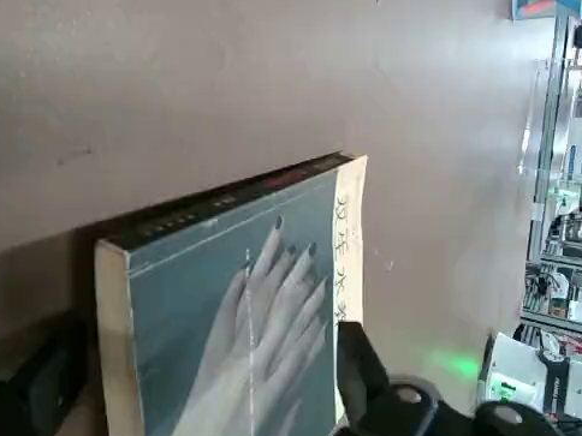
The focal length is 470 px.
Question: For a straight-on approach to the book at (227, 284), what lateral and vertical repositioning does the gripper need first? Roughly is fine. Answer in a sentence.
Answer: The offset is 0 centimeters to the right and 1 centimeter up.

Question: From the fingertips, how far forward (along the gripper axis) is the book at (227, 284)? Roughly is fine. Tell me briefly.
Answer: 2 centimeters along the approach axis.

